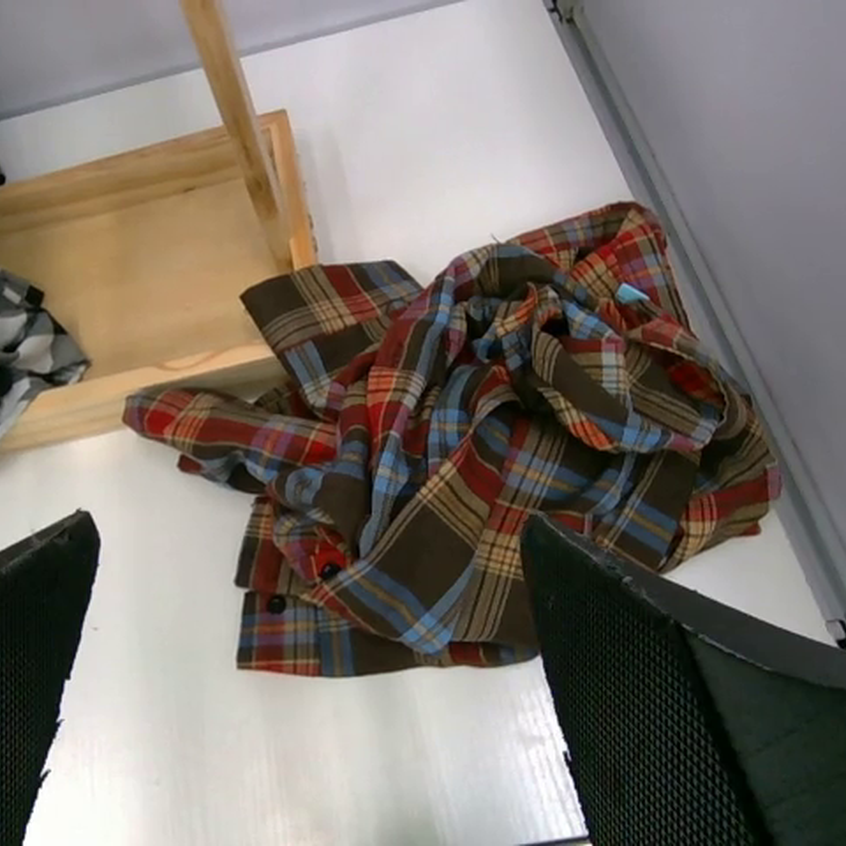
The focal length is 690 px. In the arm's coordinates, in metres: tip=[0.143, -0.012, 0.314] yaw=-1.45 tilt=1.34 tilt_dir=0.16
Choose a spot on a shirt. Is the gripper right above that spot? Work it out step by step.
Shirt: at (540, 383)
Spot straight below the gripper: (401, 683)
Error right in the picture ≈ 0.091 m
Error up in the picture ≈ 0.145 m
Picture right, in the arm's axes = (cos(yaw), sin(yaw)) = (cos(-1.45), sin(-1.45)) = (0.121, -0.993)
Picture up, in the arm's axes = (-sin(yaw), cos(yaw)) = (0.993, 0.121)
Move = error right * picture right + error up * picture up = 0.091 * (0.121, -0.993) + 0.145 * (0.993, 0.121) = (0.155, -0.073) m
Goal = tip + move = (0.143, -0.012) + (0.155, -0.073) = (0.298, -0.085) m
Distance to move = sqrt(0.155^2 + (-0.073)^2) = 0.171 m
Lined up (within 0.02 m)? 0.171 >= 0.02, so no
